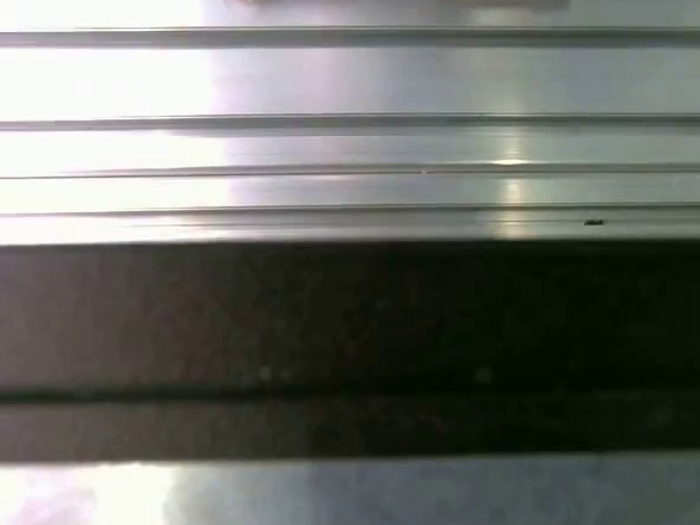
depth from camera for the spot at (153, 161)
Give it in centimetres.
approx. 20.6 centimetres
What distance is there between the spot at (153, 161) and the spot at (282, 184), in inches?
approx. 2.2 inches
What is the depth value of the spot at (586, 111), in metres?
approx. 0.208 metres
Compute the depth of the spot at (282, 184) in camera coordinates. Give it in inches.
approx. 8.1 inches
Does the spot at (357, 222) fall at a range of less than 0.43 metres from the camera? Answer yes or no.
yes
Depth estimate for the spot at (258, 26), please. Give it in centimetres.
approx. 20.8 centimetres
